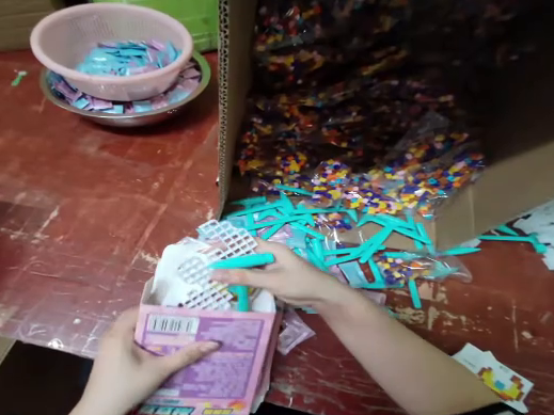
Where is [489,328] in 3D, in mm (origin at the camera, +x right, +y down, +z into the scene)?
(296, 230, 486)

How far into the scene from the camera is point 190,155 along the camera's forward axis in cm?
61.6

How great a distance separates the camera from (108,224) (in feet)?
1.657

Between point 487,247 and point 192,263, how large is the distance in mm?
503

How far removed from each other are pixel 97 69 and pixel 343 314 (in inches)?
26.79

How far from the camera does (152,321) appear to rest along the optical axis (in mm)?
277

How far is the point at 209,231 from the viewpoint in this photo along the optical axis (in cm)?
29.3

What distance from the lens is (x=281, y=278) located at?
0.947 ft

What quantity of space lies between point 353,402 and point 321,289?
0.248 meters

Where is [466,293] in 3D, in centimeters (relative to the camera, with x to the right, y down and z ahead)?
(27.5, 17.3, 51.6)

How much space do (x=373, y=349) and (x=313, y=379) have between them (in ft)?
0.527

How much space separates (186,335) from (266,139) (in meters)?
0.440

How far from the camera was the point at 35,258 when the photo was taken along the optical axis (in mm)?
452

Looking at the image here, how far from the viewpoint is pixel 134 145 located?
62.2cm

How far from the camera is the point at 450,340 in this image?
46.4 cm

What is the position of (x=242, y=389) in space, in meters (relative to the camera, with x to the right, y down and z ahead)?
(-0.035, 0.245, 0.307)

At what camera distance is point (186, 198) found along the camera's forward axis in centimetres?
55.5

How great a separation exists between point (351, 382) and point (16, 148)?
74.7 cm
